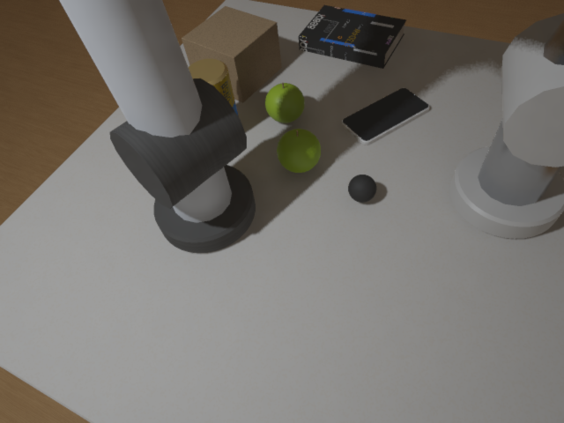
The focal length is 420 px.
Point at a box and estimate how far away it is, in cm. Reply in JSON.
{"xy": [238, 48], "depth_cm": 69.7}
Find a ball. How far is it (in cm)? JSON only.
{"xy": [362, 188], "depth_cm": 57.5}
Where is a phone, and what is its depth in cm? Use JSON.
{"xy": [384, 115], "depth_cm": 69.4}
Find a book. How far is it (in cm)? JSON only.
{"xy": [352, 35], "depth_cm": 79.9}
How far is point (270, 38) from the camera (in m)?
0.74
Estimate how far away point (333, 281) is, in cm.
53.7
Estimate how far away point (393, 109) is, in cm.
70.1
